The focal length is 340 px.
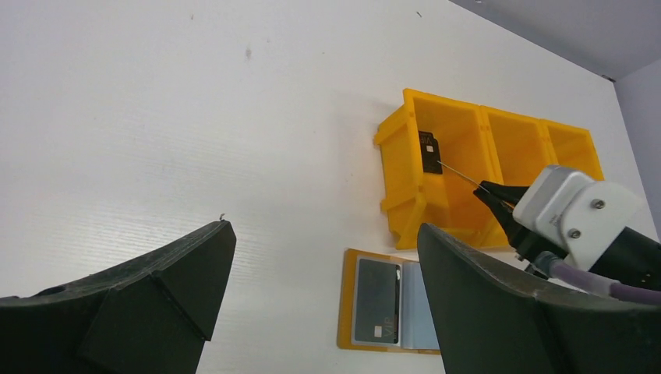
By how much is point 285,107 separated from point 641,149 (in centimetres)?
81.9

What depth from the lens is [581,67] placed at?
2.470 ft

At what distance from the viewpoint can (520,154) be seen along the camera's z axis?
1.641 feet

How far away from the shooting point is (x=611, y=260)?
0.228 meters

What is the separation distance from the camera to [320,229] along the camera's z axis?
1.231 feet

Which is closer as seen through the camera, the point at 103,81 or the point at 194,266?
the point at 194,266

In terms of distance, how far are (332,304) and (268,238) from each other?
0.096 m

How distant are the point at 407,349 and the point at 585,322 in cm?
35.7

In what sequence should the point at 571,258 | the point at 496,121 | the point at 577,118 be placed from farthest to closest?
the point at 577,118 → the point at 496,121 → the point at 571,258

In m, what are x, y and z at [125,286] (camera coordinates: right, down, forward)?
(-0.048, 0.022, 0.077)

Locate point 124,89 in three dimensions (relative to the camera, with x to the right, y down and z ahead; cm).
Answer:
(-21.1, -10.2, 33.4)

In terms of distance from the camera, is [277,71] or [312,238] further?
[277,71]

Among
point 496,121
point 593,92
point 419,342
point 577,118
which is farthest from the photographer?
point 593,92

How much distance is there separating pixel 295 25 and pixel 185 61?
0.159 metres

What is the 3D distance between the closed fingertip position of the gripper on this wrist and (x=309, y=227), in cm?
22.3

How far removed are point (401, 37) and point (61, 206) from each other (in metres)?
0.488

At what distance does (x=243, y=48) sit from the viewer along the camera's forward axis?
0.406m

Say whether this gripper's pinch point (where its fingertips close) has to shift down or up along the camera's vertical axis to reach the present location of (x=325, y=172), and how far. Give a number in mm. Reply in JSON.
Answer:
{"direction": "up", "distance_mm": 38}

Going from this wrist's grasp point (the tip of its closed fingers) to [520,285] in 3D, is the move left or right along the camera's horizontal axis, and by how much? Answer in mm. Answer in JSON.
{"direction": "right", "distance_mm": 48}

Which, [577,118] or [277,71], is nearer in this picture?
[277,71]

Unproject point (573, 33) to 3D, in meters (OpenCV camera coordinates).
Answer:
(0.517, -0.342, 0.726)

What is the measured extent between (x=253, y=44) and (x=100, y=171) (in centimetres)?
22.6

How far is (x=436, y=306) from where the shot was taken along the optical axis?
0.385 ft

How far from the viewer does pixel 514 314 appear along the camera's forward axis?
0.067 meters

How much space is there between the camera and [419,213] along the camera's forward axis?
0.354 meters

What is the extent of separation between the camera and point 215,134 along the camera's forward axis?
359 mm

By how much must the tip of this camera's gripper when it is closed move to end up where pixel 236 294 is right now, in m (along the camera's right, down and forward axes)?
(-0.089, 0.081, 0.170)
